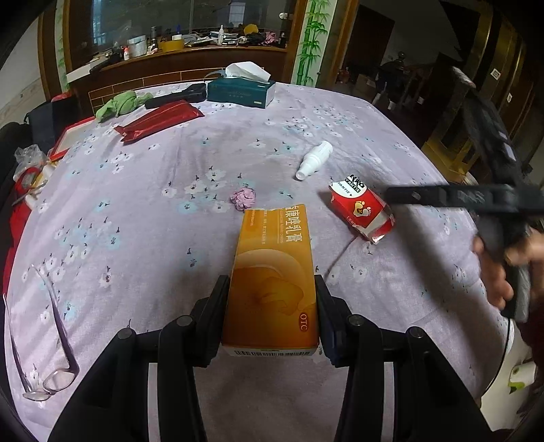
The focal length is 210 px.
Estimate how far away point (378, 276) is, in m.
0.212
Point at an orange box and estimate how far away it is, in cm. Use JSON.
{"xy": [274, 272], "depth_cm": 11.3}
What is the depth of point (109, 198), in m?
0.225
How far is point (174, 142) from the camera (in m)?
0.308
